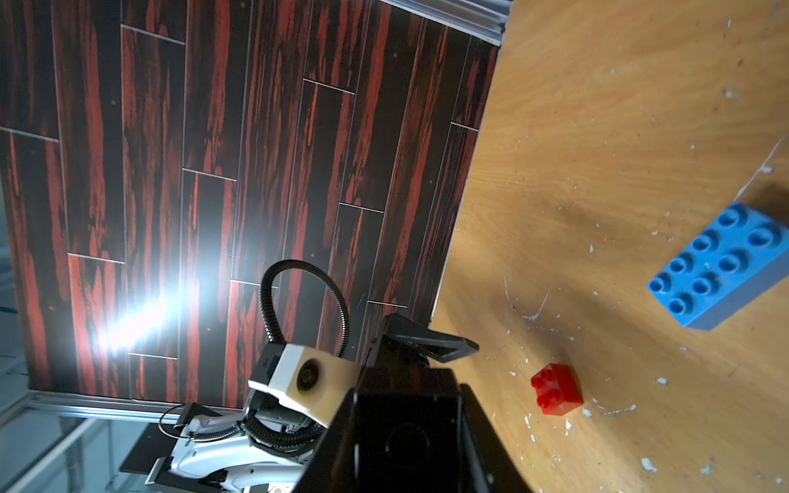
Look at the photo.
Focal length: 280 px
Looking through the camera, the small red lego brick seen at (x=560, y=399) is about 9.2 inches away.
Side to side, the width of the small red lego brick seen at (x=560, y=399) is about 1.4 inches.
